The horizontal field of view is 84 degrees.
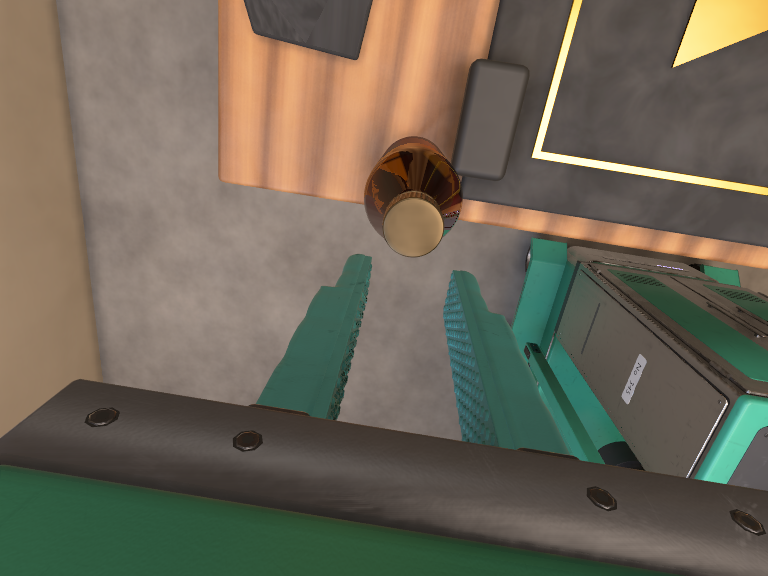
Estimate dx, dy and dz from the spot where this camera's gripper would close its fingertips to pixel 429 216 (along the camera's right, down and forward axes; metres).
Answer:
(0.011, -0.035, 0.008)

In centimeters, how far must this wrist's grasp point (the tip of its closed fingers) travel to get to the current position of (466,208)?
26.8

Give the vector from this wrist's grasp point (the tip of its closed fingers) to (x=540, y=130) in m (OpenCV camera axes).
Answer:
(0.136, -0.147, 0.196)

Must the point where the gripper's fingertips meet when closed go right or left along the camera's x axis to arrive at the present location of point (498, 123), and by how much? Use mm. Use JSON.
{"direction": "right", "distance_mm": 91}

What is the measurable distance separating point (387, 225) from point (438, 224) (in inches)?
1.02

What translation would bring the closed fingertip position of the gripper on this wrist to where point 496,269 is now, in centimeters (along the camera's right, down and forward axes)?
(31.8, -5.3, 105.1)

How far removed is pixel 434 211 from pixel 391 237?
26 millimetres

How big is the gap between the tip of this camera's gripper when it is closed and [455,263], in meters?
1.07

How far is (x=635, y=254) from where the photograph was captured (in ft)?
3.99

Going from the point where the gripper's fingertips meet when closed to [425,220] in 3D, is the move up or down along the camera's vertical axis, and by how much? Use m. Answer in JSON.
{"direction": "up", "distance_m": 0.033}

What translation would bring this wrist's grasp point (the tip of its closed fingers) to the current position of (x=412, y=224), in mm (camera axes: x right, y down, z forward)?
(3, -31, 10)

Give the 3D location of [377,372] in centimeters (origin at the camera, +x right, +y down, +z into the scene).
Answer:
(-2.1, 27.9, 141.7)

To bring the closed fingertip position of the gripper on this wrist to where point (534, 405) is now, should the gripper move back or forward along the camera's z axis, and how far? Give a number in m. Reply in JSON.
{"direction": "back", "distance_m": 0.098}

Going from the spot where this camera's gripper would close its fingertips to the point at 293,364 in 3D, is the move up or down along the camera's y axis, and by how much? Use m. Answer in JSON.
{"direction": "down", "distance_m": 0.021}

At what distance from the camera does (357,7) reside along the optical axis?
1.262ft

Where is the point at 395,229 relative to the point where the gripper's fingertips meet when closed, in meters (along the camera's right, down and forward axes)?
(-0.006, -0.029, 0.012)

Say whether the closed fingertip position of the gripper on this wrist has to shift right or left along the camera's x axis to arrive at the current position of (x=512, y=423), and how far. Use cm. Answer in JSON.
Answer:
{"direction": "right", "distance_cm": 1.8}

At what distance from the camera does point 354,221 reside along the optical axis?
1.23 metres

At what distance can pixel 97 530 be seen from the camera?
0.05 m

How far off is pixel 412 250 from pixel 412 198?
0.088 feet
